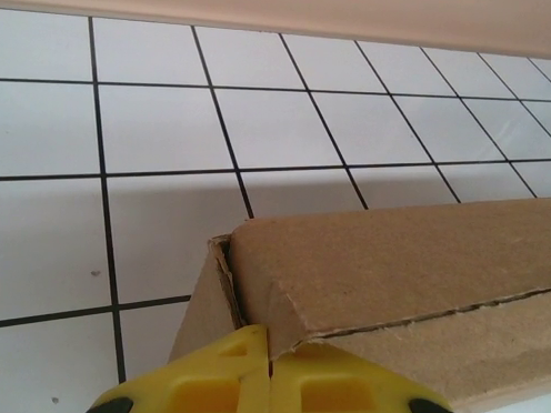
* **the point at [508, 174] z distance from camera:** 448 millimetres
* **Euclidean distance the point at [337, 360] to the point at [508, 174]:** 437 millimetres
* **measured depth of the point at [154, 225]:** 291 millimetres
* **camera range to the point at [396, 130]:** 439 millimetres
